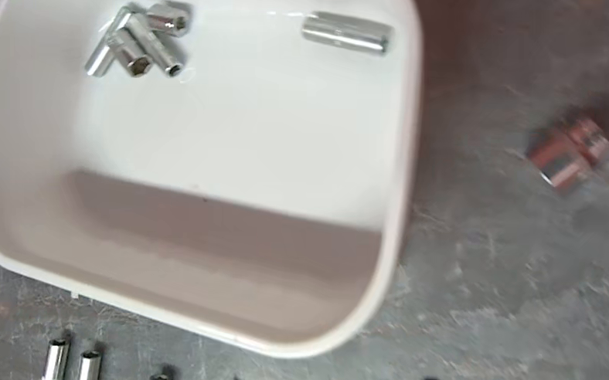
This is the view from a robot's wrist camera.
Tell me the distance from the camera to pixel (361,212).
Answer: 0.268 m
Tell me the distance from the camera to pixel (549,366).
Answer: 0.236 m
Tell me the distance from the camera to pixel (192,0).
Answer: 0.305 m
Tell me the distance from the camera to pixel (568,1).
Answer: 0.229 m
Tell me the distance from the camera to pixel (52,214).
Answer: 0.326 m
Tell me the distance from the camera to pixel (201,81).
Answer: 0.309 m
What's the depth to pixel (151,111)?
Answer: 0.323 m
How long would a straight line from pixel (568,1) to pixel (549,366) be?
Answer: 0.154 m
